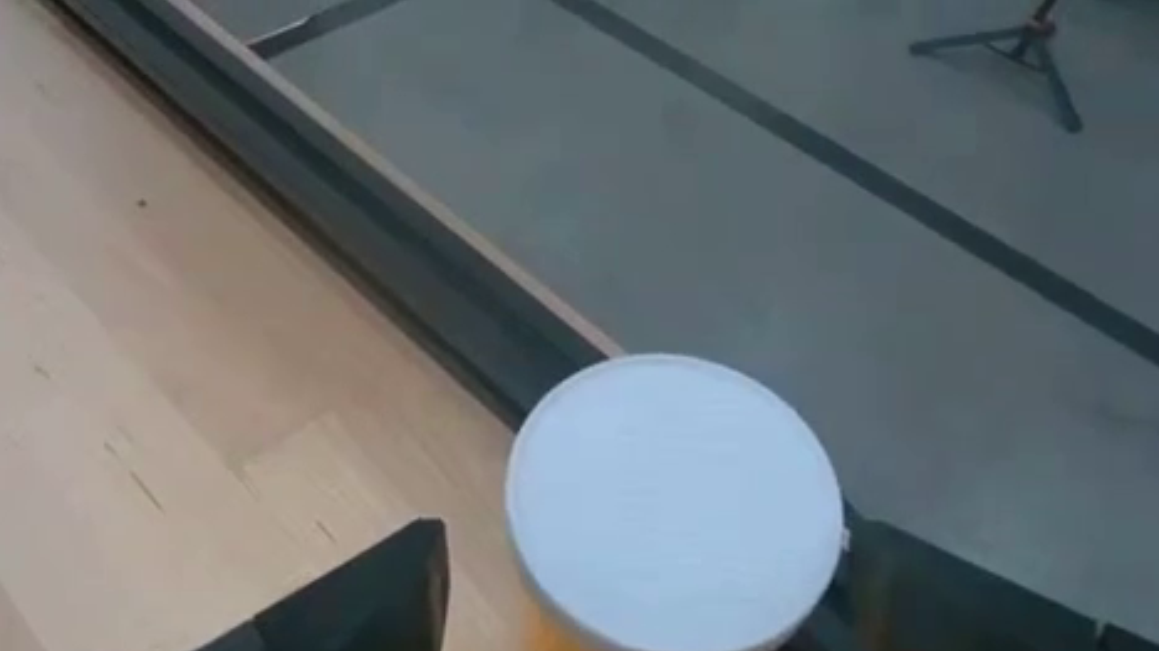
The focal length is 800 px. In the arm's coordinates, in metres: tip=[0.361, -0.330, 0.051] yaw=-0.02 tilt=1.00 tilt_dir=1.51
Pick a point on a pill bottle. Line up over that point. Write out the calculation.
Pill bottle: at (667, 555)
Spot straight below the gripper: (655, 569)
Error right in the picture ≈ -0.001 m
Error up in the picture ≈ -0.004 m
Picture right, in the arm's axes = (cos(yaw), sin(yaw)) = (cos(-0.02), sin(-0.02)) = (1.000, -0.020)
Picture up, in the arm's axes = (-sin(yaw), cos(yaw)) = (0.020, 1.000)
Move = error right * picture right + error up * picture up = -0.001 * (1.000, -0.020) + (-0.004) * (0.020, 1.000) = (-0.001, -0.004) m
New position = tip + move = (0.361, -0.330) + (-0.001, -0.004) = (0.360, -0.334) m
Distance to move = sqrt((-0.001)^2 + (-0.004)^2) = 0.004 m
Already lined up (within 0.02 m)? 0.004 < 0.02, so yes
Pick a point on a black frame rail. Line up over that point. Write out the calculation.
Black frame rail: at (360, 231)
Spot straight below the gripper: (655, 569)
Error right in the picture ≈ -0.063 m
Error up in the picture ≈ 0.107 m
Picture right, in the arm's axes = (cos(yaw), sin(yaw)) = (cos(-0.02), sin(-0.02)) = (1.000, -0.020)
Picture up, in the arm's axes = (-sin(yaw), cos(yaw)) = (0.020, 1.000)
Move = error right * picture right + error up * picture up = -0.063 * (1.000, -0.020) + 0.107 * (0.020, 1.000) = (-0.061, 0.108) m
New position = tip + move = (0.361, -0.330) + (-0.061, 0.108) = (0.300, -0.222) m
Distance to move = sqrt((-0.061)^2 + 0.108^2) = 0.124 m
Already lined up (within 0.02 m)? 0.124 >= 0.02, so no
